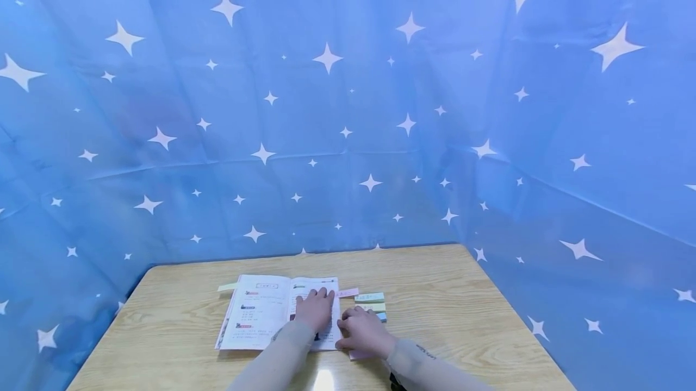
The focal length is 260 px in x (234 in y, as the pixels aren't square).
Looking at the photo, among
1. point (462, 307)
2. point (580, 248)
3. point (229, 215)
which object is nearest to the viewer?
point (580, 248)

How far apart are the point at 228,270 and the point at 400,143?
0.638 meters

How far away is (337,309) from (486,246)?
18.46 inches

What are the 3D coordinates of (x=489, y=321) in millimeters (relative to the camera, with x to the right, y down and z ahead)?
(361, 342, 624)

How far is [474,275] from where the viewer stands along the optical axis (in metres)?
0.749

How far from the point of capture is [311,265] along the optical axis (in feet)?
2.609

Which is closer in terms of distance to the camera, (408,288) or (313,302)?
(313,302)

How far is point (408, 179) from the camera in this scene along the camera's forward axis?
732 millimetres

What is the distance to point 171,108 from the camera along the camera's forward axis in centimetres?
59.0

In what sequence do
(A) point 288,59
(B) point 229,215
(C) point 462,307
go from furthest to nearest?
(B) point 229,215 → (C) point 462,307 → (A) point 288,59

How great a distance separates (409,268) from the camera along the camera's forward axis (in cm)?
76.5

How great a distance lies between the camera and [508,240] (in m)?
0.639

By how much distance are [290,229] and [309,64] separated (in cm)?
49.3

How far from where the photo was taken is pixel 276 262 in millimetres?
813

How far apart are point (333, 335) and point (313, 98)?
0.612 metres

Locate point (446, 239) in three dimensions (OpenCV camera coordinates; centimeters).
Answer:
(35.3, 16.3, 85.2)

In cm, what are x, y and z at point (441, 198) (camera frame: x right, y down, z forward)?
(30.1, 1.0, 77.0)

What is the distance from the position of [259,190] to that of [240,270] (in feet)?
0.900

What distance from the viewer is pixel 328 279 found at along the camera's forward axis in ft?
2.388

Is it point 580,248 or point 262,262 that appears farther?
point 262,262

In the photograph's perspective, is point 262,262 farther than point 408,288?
Yes

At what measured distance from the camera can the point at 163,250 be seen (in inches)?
29.50

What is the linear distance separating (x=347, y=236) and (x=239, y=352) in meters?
0.415
